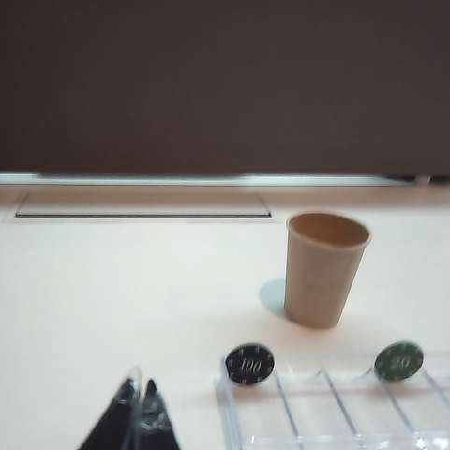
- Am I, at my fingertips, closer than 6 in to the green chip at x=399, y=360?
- no
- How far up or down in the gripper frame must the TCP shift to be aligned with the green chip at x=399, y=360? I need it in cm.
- You'd move 17.5 cm down.
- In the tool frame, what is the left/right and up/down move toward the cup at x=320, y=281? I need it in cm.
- Shift 13.0 cm to the right and 14.4 cm down.
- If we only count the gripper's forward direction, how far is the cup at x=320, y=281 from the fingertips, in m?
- That'd be 0.240 m.
